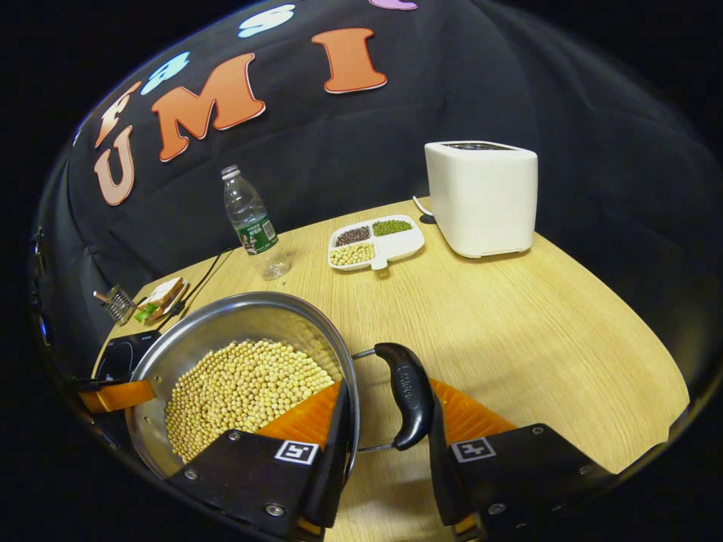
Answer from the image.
How far off is the surface at (267, 138) from whoever took this picture? -> Roughly 49 cm.
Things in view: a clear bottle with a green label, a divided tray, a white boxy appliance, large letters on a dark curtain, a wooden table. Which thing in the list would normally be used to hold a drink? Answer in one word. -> Bottle
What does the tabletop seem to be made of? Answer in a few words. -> Light-coloured wood
i need the depth for the steel pot at pixel (237, 316) -> Roughly 22 cm.
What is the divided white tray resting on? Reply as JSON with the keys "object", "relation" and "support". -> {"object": "divided white tray", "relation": "on", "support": "table"}
